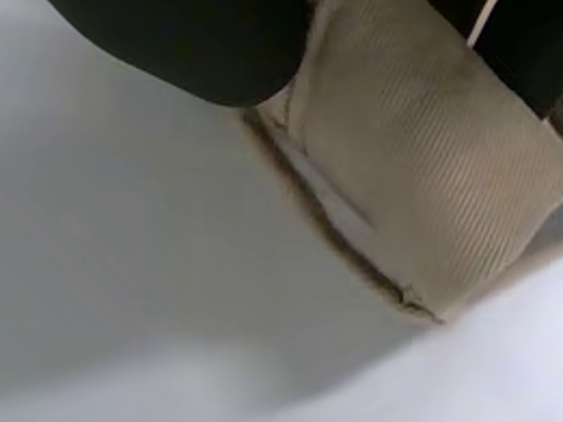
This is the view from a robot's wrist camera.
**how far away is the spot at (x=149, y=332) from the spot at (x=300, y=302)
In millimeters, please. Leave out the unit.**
34

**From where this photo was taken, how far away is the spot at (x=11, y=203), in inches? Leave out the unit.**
6.0

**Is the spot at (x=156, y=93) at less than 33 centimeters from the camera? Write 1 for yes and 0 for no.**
1

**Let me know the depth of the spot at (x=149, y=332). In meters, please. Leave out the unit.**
0.157

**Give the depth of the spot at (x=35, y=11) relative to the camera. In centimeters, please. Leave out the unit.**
16.6

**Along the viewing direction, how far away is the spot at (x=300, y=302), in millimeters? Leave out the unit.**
177

